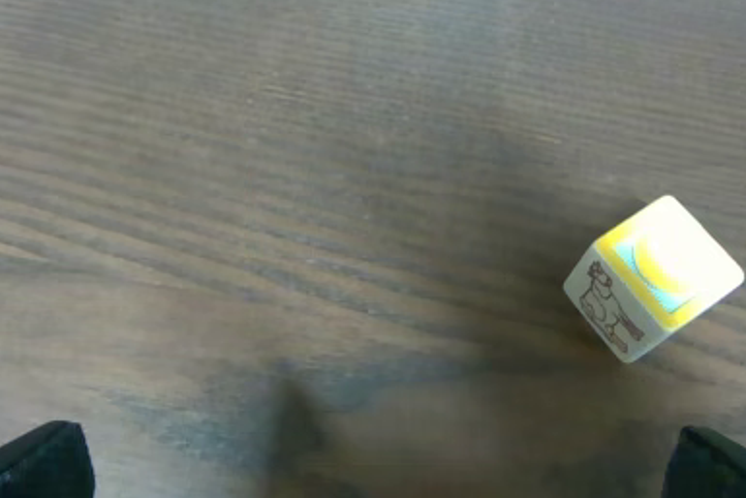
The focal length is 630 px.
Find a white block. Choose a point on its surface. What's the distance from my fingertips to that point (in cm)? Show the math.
Where the fingertips would meet: pixel (366, 458), depth ≈ 9.5 cm
White block: pixel (653, 274), depth ≈ 16.2 cm
Forward = object depth - fingertip depth = 16.2 - 9.5 = 6.7 cm
Right of the fingertips ≈ 7.4 cm
Down from the fingertips ≈ -2.4 cm
Straight-line distance = √(forward² + right² + down²) = √(6.7² + 7.4² + (-2.4)²) = 10.3 cm
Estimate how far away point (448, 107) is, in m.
0.226
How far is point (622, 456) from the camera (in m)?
0.173
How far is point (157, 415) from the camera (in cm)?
17.6
